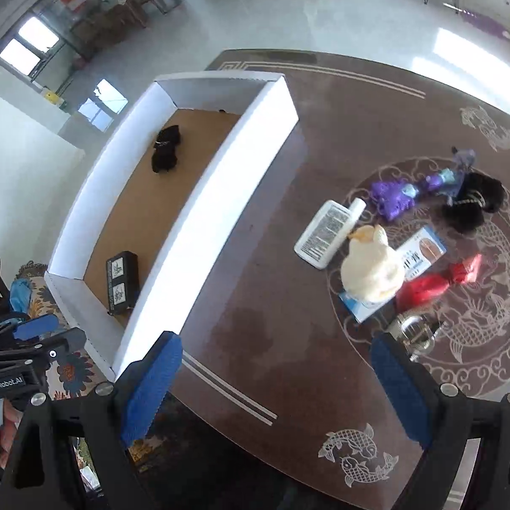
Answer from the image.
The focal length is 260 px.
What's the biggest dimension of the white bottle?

88 millimeters

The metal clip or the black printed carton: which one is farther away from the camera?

the black printed carton

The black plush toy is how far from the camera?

426 millimeters

